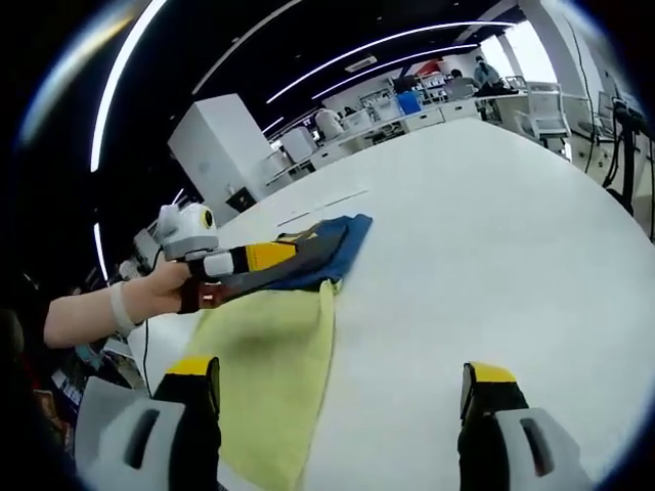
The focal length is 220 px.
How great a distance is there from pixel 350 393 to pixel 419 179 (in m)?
0.386

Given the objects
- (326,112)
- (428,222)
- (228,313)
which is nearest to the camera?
(428,222)

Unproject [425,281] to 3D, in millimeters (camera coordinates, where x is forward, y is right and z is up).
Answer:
(198, 85, -19)

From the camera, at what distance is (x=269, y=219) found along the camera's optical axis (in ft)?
2.404

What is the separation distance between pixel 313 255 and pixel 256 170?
304.5 cm

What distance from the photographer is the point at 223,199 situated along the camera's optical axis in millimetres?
2885

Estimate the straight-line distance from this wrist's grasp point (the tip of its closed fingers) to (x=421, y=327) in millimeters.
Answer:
68

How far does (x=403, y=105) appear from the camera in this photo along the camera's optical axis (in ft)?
5.794

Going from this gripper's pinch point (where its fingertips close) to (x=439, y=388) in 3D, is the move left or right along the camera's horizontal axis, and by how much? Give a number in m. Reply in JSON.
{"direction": "right", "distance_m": 0.058}

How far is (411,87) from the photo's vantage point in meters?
4.026

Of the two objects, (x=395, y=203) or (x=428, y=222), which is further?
(x=395, y=203)

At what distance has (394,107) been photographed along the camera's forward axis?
1.818 metres

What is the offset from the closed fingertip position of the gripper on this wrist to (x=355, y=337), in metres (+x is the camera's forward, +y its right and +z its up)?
(0.062, 0.005, -0.013)

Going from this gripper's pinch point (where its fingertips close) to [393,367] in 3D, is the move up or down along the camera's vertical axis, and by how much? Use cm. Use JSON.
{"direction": "down", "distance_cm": 2.6}

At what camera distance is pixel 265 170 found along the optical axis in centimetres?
259.4

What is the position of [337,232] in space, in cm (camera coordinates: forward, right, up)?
(35.7, -0.1, 4.9)

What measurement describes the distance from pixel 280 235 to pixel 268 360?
330 mm

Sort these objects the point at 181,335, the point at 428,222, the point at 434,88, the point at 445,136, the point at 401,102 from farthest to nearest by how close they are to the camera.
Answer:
the point at 434,88 → the point at 401,102 → the point at 445,136 → the point at 181,335 → the point at 428,222

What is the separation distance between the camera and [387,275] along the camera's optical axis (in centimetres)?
23.3

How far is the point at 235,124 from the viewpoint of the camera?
2.535m

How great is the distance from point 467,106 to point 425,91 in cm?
452.9

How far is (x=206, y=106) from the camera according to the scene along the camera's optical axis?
2.063 meters

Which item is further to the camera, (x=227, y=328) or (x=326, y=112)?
(x=326, y=112)

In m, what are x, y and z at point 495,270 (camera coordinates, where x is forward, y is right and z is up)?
(0.159, 0.144, -0.008)

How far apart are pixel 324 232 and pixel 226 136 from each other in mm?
3068

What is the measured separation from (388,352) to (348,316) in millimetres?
64

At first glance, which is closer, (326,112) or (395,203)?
(395,203)
